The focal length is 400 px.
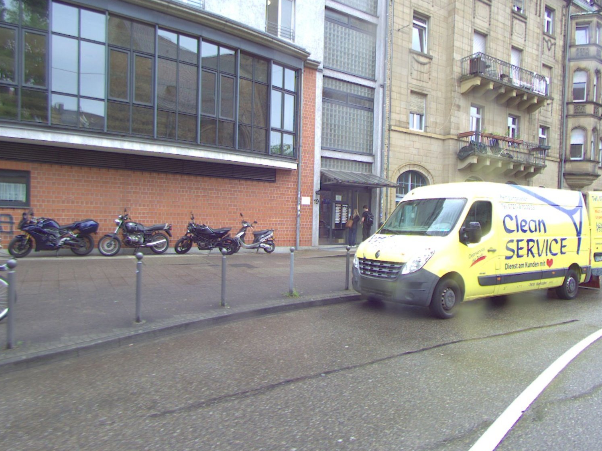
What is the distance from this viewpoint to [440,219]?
716cm

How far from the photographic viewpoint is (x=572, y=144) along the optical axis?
94.1ft

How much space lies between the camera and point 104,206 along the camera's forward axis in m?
12.1

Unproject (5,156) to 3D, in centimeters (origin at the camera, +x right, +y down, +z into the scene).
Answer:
(-814, -181, 1071)

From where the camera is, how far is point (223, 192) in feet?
46.3

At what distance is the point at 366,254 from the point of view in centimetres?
740

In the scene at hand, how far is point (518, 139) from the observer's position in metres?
21.0

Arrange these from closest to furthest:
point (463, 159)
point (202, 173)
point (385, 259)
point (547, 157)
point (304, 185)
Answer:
1. point (385, 259)
2. point (202, 173)
3. point (304, 185)
4. point (463, 159)
5. point (547, 157)

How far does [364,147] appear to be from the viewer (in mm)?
18001

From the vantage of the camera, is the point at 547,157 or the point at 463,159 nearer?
the point at 463,159

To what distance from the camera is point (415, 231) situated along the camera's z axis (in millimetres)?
7145

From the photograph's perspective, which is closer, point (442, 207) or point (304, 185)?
point (442, 207)

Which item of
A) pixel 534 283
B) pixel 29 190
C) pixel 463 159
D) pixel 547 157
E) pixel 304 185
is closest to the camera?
pixel 534 283

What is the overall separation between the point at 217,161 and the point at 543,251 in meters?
10.2

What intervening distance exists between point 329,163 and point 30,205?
1090 cm

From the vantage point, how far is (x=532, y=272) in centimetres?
815

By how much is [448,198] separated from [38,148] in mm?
11067

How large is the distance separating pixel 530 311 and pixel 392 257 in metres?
3.62

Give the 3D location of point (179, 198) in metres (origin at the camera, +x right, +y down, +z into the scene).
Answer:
(-4.10, -0.88, 13.29)

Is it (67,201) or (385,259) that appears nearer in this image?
(385,259)

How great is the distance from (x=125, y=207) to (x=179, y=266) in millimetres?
4051

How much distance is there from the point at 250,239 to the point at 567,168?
2327 cm

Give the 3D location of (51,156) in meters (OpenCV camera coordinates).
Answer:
(-7.23, -1.94, 11.33)
